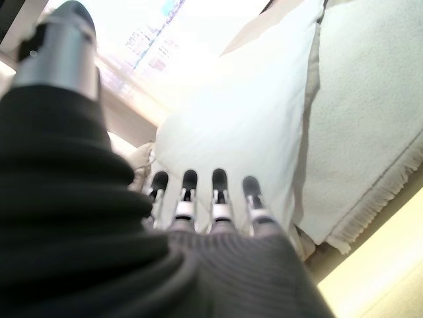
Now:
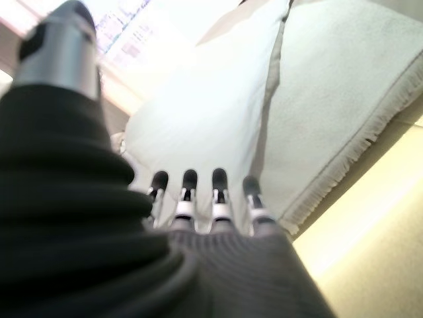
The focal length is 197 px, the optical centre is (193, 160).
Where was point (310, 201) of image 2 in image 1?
[363, 216]
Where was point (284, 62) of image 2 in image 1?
[323, 65]
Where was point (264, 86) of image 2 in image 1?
[303, 90]
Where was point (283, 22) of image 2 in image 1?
[318, 23]
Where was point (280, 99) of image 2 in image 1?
[322, 104]
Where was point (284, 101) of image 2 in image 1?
[327, 106]
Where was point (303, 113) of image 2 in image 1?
[350, 118]
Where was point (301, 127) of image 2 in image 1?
[348, 133]
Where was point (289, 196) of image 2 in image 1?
[337, 210]
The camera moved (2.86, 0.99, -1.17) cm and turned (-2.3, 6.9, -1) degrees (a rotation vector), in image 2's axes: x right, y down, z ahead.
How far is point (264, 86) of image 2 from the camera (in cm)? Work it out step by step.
Same point in image 1: (303, 90)
Lens distortion: small
With the camera's turn undone = (303, 90) rotated by (2.3, -6.9, 1) degrees = (276, 87)
Parallax in x = 276 - 264 = 12 px
Pixels from centre = 276 - 193 = 83 px
Depth = (focal length · move right - pixels from centre · move ahead) / parallax = (197 · 2.86 - 83 · (-1.17)) / 12 = (563.42 - (-97.11)) / 12 = 660.53 / 12 = 55.0 cm
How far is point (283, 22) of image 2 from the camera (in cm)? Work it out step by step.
Same point in image 1: (318, 23)
Lens distortion: small
With the camera's turn undone = (318, 23) rotated by (2.3, -6.9, 1) degrees = (292, 23)
Parallax in x = 292 - 283 = 9 px, too small to triangulate
Depth ≈ 63.7 cm
